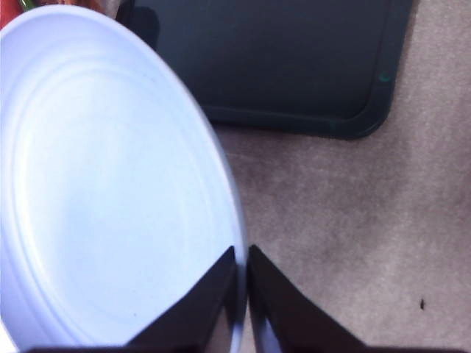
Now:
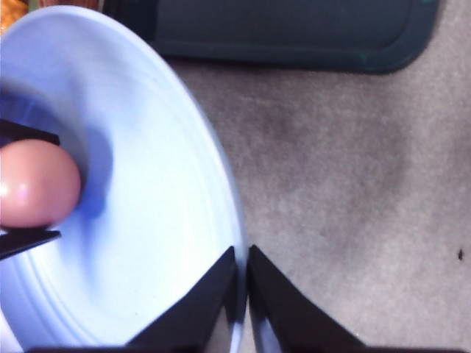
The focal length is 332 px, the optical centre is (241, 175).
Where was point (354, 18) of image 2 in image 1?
[325, 91]
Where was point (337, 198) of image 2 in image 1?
[312, 248]
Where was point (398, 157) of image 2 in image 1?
[365, 213]
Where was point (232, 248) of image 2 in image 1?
on the gripper
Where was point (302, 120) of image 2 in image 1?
[281, 176]
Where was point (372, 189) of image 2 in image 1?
[343, 241]
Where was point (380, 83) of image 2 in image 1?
[347, 147]
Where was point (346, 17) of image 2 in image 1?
[319, 90]
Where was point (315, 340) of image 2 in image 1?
on the gripper
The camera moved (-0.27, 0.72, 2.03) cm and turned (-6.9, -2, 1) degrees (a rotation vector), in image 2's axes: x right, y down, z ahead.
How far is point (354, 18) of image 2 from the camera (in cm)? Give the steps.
Match in image 1: (325, 91)
Lens distortion: small
Without the rotation = (325, 91) rotated by (6.9, 2, -1) degrees = (339, 44)
Shift in y = 44 − 18 = 26 px
Pixels from centre = 44 − 175 = -131 px
Depth = (focal length × move down − pixels from centre × move ahead) ÷ shift = (332 × 0.72 − (-131) × 2.03) ÷ 26 = (239.04 − (-265.93)) ÷ 26 = 504.97 ÷ 26 = 19.4 cm
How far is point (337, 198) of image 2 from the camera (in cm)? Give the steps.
Match in image 1: (312, 248)
Lens distortion: small
Without the rotation = (312, 248) rotated by (6.9, 2, -1) degrees = (324, 206)
Shift in x = 324 − 337 = -13 px
Pixels from centre = 324 − 241 = 83 px
Depth = (focal length × move right − pixels from centre × move ahead) ÷ shift = (332 × (-0.27) − 83 × 2.03) ÷ (-13) = (-89.64 − 168.49) ÷ (-13) = -258.13 ÷ (-13) = 19.9 cm
